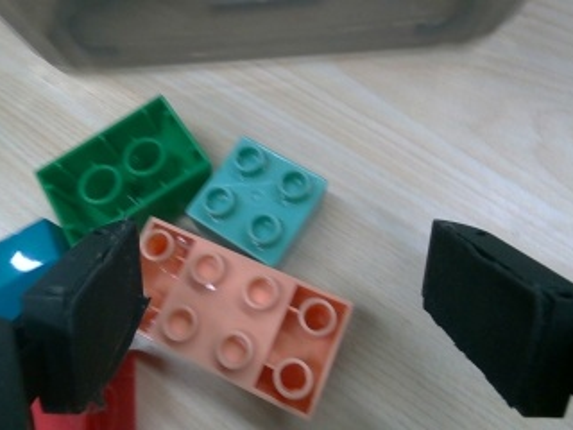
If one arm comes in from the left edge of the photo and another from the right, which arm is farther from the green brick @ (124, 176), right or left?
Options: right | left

right

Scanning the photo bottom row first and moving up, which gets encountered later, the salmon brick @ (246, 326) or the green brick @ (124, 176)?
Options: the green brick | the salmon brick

the green brick

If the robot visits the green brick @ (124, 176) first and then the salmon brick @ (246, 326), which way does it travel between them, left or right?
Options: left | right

right

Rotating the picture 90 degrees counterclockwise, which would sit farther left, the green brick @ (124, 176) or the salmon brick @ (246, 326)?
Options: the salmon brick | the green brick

the green brick

